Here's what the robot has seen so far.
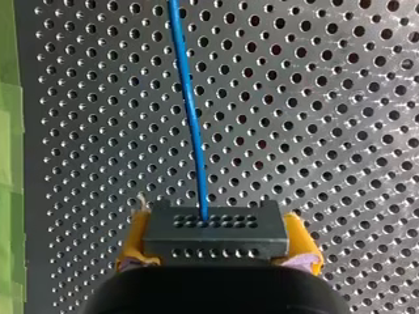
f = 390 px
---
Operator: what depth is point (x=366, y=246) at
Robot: Its depth is about 14.2 in.
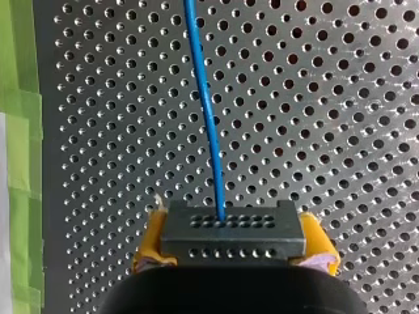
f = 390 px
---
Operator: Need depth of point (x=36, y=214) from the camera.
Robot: It's roughly 17.3 in from the lens.
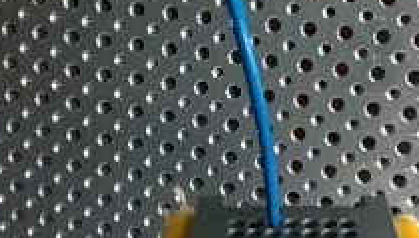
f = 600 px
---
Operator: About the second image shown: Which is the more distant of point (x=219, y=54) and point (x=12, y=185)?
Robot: That's point (x=12, y=185).
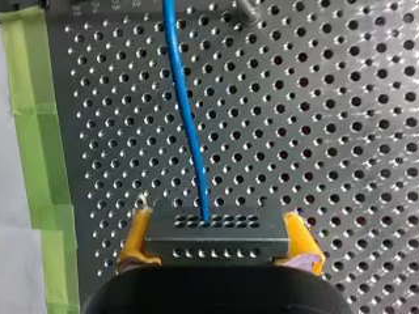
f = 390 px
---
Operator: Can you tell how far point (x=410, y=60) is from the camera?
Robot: Point (x=410, y=60) sits about 12.1 in away.
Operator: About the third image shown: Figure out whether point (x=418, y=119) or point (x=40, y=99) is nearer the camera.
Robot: Looks like point (x=418, y=119).
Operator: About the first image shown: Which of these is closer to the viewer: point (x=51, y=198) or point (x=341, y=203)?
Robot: That would be point (x=341, y=203).
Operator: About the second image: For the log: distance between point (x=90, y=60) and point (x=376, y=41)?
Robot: My estimate is 9.7 in.
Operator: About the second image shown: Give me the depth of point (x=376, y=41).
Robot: Depth: 12.1 in.
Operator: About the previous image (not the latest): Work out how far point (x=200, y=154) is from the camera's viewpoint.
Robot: Depth: 14.6 in.
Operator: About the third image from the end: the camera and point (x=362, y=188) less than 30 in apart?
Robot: yes
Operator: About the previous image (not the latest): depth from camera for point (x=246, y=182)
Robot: About 14.2 in.
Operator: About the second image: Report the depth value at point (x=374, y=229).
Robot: Estimated at 13.7 in.
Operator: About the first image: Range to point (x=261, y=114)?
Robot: Roughly 13.4 in from the viewpoint.
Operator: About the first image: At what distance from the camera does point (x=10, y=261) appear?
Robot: The camera is 18.0 in from point (x=10, y=261).
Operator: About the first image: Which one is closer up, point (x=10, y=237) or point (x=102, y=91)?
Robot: Point (x=102, y=91) is nearer the lens.
